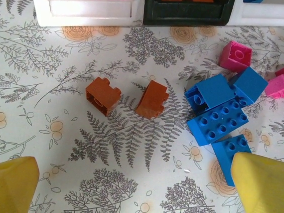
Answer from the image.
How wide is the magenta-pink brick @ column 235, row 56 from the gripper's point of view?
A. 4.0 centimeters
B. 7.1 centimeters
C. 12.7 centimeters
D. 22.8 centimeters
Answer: A. 4.0 centimeters
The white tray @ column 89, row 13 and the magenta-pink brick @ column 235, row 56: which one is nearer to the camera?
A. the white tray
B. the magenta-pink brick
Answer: A. the white tray
